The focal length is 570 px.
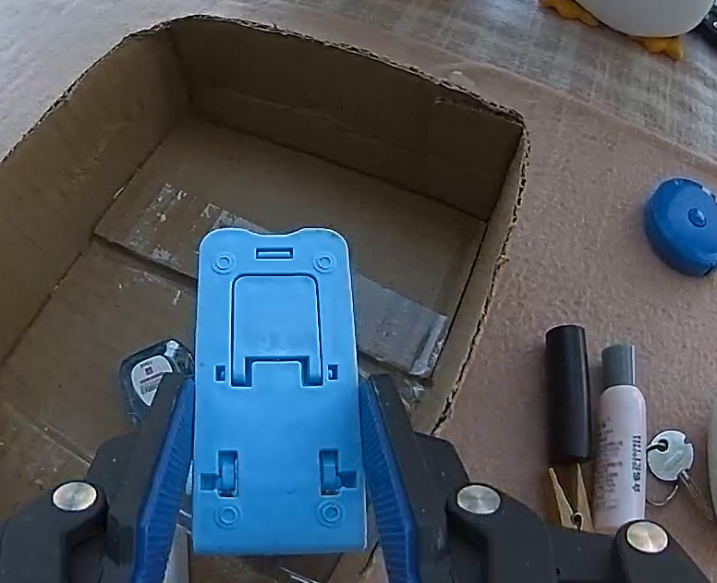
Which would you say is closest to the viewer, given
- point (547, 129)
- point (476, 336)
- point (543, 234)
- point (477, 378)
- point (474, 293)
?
point (476, 336)

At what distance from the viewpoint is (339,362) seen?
12.3 cm

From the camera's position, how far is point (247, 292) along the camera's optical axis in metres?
0.127

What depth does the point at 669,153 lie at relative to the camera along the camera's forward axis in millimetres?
272

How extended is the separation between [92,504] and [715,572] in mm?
229

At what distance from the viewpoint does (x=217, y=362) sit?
0.120m

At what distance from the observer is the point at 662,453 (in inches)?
7.89

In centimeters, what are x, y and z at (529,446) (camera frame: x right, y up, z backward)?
(6.5, -5.8, -20.3)

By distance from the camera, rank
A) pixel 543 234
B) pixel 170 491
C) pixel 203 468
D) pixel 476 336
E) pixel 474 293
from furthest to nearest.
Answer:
pixel 543 234 > pixel 474 293 > pixel 476 336 > pixel 203 468 > pixel 170 491

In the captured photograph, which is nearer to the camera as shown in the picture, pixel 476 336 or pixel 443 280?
pixel 476 336

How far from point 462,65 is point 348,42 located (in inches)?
2.55

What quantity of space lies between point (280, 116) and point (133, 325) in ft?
0.365

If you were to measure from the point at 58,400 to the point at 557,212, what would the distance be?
0.227 metres

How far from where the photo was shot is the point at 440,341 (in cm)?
21.1

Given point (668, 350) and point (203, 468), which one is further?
point (668, 350)

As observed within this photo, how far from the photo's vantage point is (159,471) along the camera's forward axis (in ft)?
0.278

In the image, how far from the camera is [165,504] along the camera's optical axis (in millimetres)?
84

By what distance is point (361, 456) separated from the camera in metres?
0.116

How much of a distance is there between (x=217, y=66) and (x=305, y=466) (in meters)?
0.187

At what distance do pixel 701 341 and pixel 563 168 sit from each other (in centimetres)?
10.6

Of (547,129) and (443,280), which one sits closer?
(443,280)

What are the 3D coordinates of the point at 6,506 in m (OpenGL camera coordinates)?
(-0.127, -0.084, -0.173)

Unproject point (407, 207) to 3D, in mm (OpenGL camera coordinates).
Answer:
(21, 35, -241)
